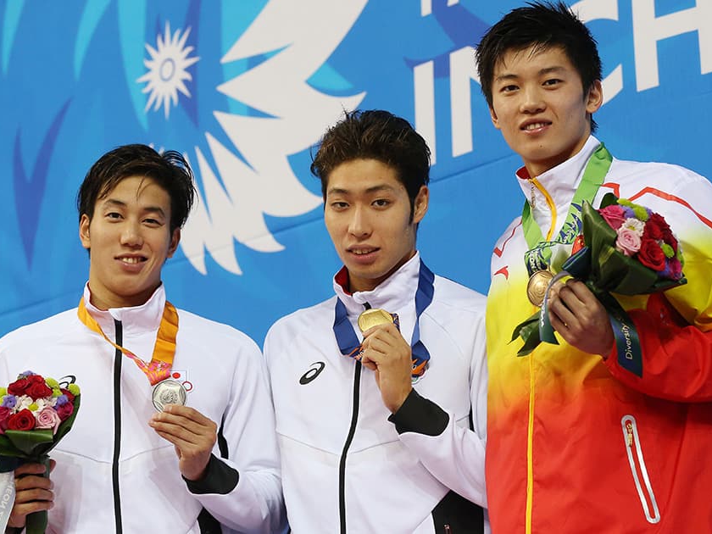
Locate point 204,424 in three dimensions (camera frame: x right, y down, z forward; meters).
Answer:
(-0.34, 0.35, 4.59)

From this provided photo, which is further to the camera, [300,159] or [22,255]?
[22,255]

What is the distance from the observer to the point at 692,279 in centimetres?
374

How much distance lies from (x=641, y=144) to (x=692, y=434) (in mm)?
1664

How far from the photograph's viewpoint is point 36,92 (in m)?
9.37

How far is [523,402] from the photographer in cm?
409

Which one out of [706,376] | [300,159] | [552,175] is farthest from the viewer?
[300,159]

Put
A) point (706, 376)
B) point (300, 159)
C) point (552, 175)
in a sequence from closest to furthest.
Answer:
point (706, 376) < point (552, 175) < point (300, 159)

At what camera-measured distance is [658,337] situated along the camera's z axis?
12.0 feet

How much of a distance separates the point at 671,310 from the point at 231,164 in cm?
393

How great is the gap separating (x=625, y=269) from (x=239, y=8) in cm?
458

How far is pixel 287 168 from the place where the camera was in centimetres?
719

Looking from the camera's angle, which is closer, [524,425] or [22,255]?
[524,425]

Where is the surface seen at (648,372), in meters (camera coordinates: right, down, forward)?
(0.51, 0.18, 3.56)

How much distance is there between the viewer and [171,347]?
5.12 metres

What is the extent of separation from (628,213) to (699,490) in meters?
0.54

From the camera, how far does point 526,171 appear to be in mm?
4541

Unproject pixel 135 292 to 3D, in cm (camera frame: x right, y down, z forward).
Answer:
(-56, 7, 524)

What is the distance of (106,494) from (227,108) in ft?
10.4

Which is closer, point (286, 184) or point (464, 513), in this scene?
point (464, 513)

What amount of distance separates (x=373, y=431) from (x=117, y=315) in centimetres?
83

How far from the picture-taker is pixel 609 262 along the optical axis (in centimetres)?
343

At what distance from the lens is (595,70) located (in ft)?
14.8
